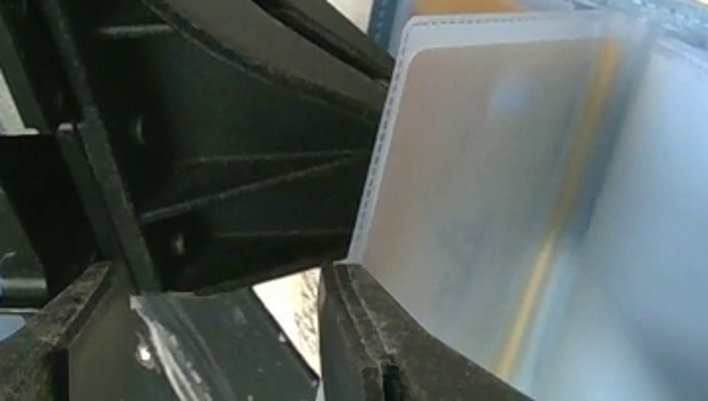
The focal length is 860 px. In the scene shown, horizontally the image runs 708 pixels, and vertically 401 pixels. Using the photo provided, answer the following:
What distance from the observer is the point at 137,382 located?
14.87 inches

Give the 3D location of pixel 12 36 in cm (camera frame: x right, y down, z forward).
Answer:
(-5.3, -2.5, 12.7)

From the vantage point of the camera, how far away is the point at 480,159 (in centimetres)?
15.6

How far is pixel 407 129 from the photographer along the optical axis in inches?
5.68

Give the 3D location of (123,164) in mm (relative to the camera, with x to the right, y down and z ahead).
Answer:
(-43, -7, 153)

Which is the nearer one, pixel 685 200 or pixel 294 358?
pixel 685 200

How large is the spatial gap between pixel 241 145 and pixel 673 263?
0.08 m

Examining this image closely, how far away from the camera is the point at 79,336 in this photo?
0.347ft

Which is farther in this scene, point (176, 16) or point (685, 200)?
point (685, 200)

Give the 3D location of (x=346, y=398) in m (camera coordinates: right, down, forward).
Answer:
(-0.001, 0.027, 0.121)

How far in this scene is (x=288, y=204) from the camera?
175mm

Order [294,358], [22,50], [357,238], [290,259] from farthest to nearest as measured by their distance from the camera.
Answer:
[294,358] → [290,259] → [357,238] → [22,50]

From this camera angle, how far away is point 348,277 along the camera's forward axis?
5.27 inches

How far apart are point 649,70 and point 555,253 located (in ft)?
0.13

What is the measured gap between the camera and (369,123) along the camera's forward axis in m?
0.16

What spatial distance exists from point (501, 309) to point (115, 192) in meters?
0.08

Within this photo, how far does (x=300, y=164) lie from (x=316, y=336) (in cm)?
11.4

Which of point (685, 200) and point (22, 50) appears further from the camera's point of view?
point (685, 200)

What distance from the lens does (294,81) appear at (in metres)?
0.15

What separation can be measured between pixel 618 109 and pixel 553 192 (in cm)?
2.0

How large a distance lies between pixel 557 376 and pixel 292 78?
8.4cm

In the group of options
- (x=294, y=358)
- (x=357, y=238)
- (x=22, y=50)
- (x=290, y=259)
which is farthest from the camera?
(x=294, y=358)

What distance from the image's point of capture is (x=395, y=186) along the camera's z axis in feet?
0.48
